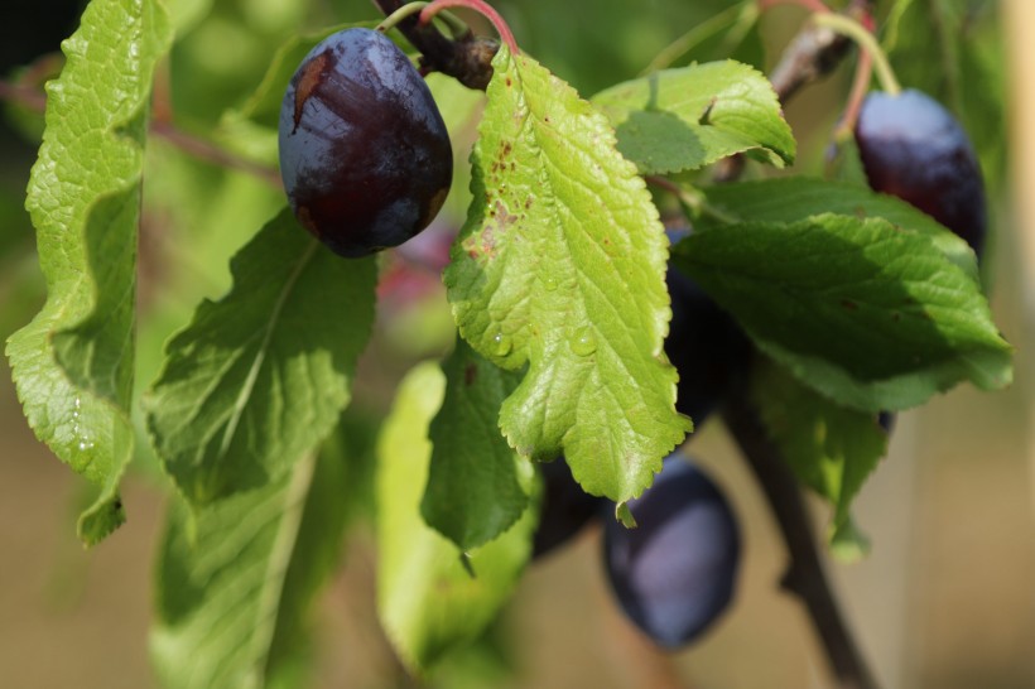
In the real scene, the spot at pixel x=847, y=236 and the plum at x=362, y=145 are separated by 89 mm, point to point.
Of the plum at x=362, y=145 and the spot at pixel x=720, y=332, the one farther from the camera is the spot at pixel x=720, y=332.
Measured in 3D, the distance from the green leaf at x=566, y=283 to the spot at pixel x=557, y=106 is 29 mm.
